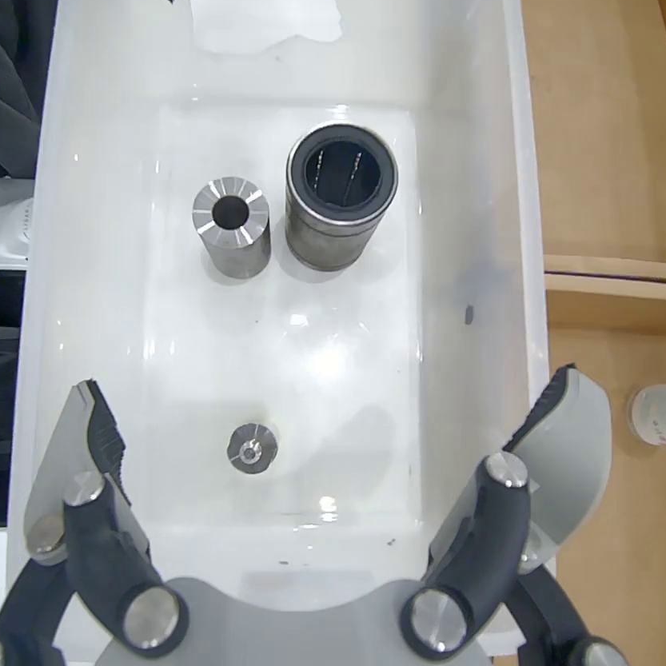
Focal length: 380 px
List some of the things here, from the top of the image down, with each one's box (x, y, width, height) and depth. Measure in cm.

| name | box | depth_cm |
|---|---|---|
| small metal cylinder | [286, 123, 112, 148] | 20.1 |
| small metal cylinder | [192, 176, 79, 103] | 19.7 |
| small metal cylinder | [227, 423, 51, 51] | 18.2 |

